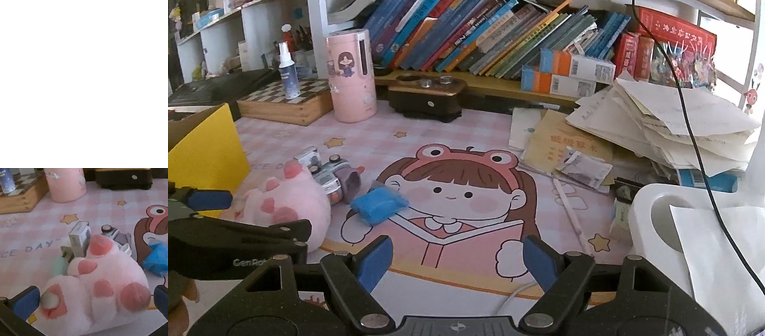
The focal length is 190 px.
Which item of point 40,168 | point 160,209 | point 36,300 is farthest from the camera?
point 40,168

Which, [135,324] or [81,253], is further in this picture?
[81,253]

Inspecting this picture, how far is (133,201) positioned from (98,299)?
0.28m

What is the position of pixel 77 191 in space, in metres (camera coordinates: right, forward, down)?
(-0.015, 0.400, -0.132)

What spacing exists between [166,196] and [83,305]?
12.65 inches

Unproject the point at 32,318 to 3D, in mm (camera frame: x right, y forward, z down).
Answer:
(-62, 209, 79)

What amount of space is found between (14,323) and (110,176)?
1.272 ft

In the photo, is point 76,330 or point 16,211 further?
point 16,211

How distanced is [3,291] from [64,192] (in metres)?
0.24

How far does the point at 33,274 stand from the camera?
0.26 m

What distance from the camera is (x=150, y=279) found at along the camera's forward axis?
0.723 ft

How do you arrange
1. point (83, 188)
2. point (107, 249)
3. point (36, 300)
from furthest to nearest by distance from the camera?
1. point (83, 188)
2. point (107, 249)
3. point (36, 300)

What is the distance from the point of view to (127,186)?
0.40 meters

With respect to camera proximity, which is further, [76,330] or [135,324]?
[135,324]

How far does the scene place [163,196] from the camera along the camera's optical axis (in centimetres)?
36.4

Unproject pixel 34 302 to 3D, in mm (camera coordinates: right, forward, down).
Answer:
(-36, 132, 37)

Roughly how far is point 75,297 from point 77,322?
2.0 centimetres

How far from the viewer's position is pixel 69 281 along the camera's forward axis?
14.6 centimetres

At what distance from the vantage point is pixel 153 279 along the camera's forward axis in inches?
8.64

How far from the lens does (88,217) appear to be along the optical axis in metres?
0.35

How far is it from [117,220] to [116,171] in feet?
0.45

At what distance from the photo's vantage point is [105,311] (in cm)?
13.6

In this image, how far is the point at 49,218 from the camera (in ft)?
1.22
